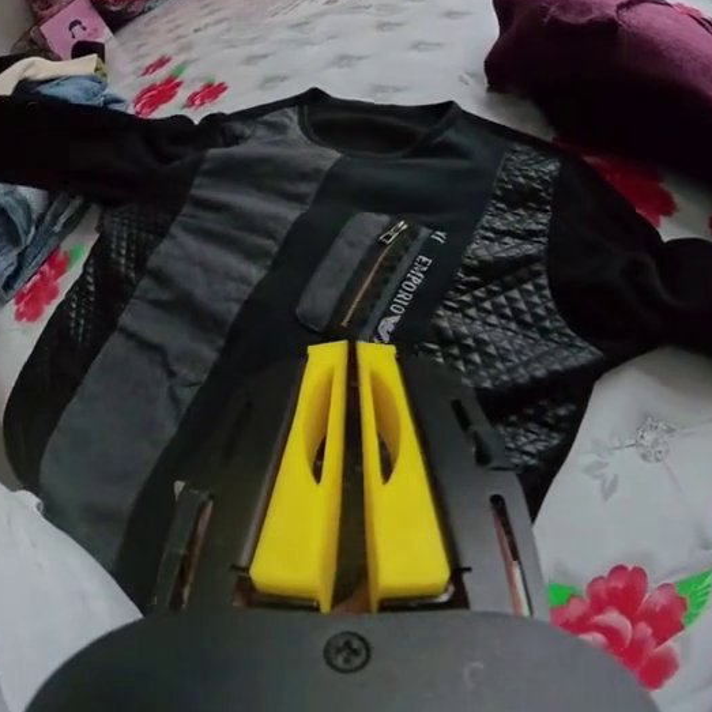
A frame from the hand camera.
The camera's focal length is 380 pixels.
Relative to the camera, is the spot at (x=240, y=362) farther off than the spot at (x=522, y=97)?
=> Nope.
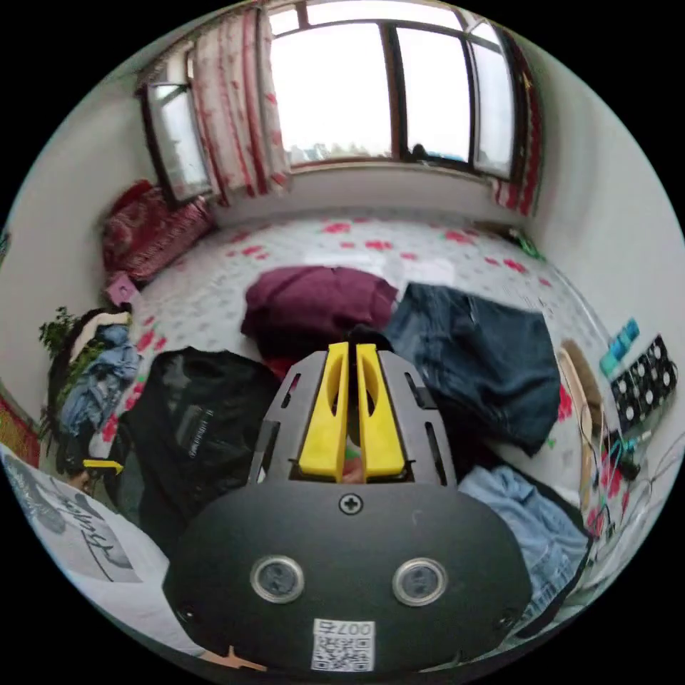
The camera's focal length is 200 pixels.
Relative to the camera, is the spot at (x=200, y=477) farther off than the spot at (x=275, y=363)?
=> Nope.
